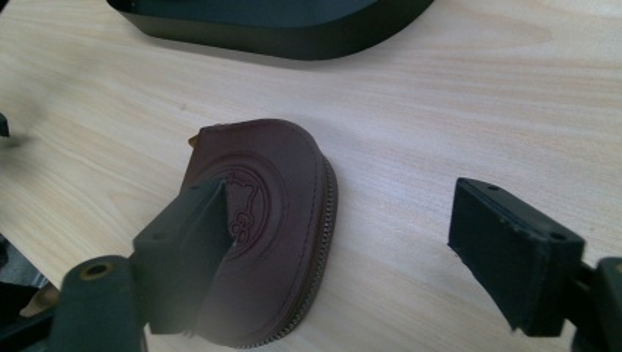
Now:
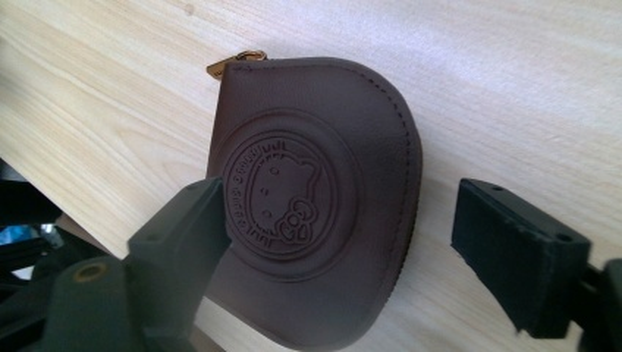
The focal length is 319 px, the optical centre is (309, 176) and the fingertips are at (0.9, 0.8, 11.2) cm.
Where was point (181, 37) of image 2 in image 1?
[174, 124]
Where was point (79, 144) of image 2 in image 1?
[75, 209]
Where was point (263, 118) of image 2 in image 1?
[221, 159]
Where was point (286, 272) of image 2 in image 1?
[229, 268]
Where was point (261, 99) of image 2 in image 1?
[221, 147]
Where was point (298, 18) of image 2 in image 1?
[256, 107]
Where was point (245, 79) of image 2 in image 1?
[212, 136]
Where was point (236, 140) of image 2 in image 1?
[201, 175]
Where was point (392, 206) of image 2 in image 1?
[307, 207]
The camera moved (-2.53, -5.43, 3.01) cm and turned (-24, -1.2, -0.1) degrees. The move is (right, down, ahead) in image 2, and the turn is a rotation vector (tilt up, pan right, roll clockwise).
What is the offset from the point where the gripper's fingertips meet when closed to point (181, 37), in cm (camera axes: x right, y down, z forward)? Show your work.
In image 1: (174, 124)
Lens distortion: small
Without the rotation = (174, 124) rotated by (24, 1.2, 0.1) degrees = (159, -32)
Parallax in y = -32 - 37 = -69 px
Pixels from centre = -32 - 176 = -208 px
Depth = (focal length * move down - pixels from centre * move ahead) / parallax = (319 * (-5.43) - (-208) * 3.01) / (-69) = (-1732.17 - (-626.08)) / (-69) = -1106.09 / (-69) = 16.0 cm
Right of the camera = (x - centre x) * depth / focal length = (181 - 309) * 16.0 / 319 = -6.4 cm
Down from the camera = (y - centre y) * depth / focal length = (37 - 176) * 16.0 / 319 = -7.0 cm
Offset = (right, down, depth) - fingertips = (-6.4, -7.0, 16.0) - (0.9, 0.8, 11.2) = (-7.3, -7.8, 4.8) cm
Between the fingers? no
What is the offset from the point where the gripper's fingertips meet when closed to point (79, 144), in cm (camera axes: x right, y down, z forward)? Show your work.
In image 1: (75, 209)
Lens distortion: small
Without the rotation = (75, 209) rotated by (24, 1.2, 0.1) degrees = (75, 72)
Parallax in y = 72 - 144 = -72 px
Pixels from centre = 72 - 176 = -104 px
Depth = (focal length * move down - pixels from centre * move ahead) / parallax = (319 * (-5.43) - (-104) * 3.01) / (-72) = (-1732.17 - (-313.04)) / (-72) = -1419.13 / (-72) = 19.7 cm
Right of the camera = (x - centre x) * depth / focal length = (79 - 309) * 19.7 / 319 = -14.2 cm
Down from the camera = (y - centre y) * depth / focal length = (144 - 176) * 19.7 / 319 = -2.0 cm
Offset = (right, down, depth) - fingertips = (-14.2, -2.0, 19.7) - (0.9, 0.8, 11.2) = (-15.1, -2.8, 8.5) cm
Between the fingers? no
